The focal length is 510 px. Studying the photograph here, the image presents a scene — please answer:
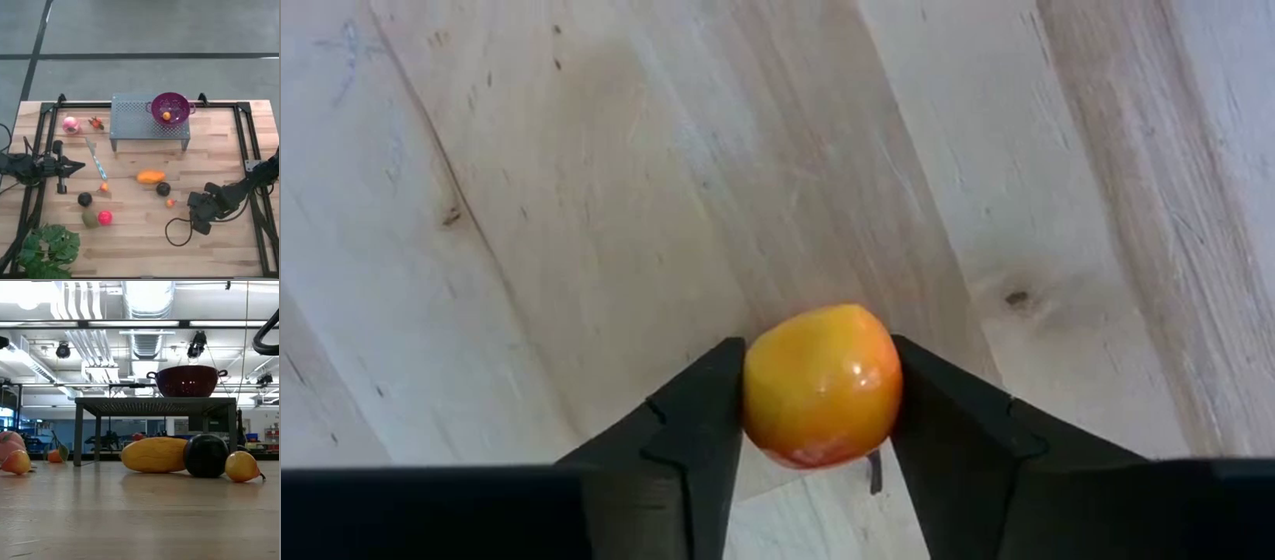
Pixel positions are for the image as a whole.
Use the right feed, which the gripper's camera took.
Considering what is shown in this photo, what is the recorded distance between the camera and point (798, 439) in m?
0.083

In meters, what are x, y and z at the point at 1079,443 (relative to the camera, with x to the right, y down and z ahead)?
(0.037, 0.020, 0.062)

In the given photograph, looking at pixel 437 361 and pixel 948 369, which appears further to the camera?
pixel 437 361

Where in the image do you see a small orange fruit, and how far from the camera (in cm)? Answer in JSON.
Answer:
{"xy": [821, 385], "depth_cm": 8.3}

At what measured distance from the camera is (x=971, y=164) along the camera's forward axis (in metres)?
0.098

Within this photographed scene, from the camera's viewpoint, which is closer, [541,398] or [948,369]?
[948,369]

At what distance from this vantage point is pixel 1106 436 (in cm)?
10.8

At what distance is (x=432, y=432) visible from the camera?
0.110m

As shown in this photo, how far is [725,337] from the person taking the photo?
0.105m

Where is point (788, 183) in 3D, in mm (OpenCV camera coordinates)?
(3, -18, 100)

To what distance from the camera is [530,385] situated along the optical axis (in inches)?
4.25

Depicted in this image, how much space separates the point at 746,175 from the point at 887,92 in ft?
0.102

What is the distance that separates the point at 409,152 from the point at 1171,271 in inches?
6.09

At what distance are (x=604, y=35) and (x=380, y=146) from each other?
5.0 centimetres

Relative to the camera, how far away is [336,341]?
10.7 cm

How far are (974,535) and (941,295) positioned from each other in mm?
47

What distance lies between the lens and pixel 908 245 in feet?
0.333
